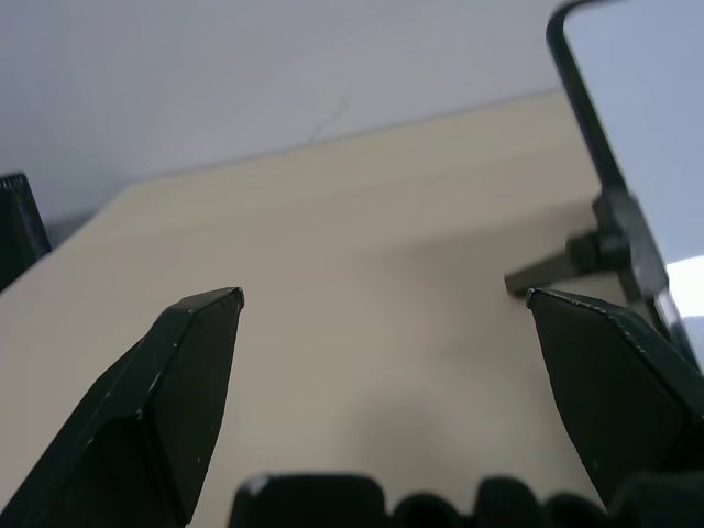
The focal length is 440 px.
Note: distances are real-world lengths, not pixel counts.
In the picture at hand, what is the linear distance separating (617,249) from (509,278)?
91mm

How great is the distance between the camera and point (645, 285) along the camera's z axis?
120 mm

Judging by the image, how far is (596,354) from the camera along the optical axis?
77 millimetres

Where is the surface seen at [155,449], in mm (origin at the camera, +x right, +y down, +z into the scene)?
(-28, 26, 62)

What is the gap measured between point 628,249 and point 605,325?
0.062 metres

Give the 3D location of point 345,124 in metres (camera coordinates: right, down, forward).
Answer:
(-0.008, -0.186, 0.572)

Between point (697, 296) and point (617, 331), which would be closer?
point (617, 331)

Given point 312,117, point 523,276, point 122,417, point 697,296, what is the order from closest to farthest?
1. point 122,417
2. point 697,296
3. point 523,276
4. point 312,117

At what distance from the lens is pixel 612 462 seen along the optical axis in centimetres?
7.3

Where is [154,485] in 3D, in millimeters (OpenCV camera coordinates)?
(-30, 33, 64)

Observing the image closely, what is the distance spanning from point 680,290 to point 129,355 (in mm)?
133

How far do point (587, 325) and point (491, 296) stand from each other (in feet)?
0.468

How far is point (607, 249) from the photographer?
129mm

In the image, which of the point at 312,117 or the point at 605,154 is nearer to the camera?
the point at 605,154

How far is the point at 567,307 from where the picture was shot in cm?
8.8

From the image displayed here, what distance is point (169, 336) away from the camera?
0.229 ft

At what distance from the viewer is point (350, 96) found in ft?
1.818

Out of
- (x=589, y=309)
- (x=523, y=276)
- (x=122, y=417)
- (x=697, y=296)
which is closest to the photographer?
(x=122, y=417)

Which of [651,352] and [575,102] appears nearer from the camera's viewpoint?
[651,352]

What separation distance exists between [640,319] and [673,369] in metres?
0.012

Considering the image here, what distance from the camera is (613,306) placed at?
79mm

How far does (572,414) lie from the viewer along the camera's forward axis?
0.085m
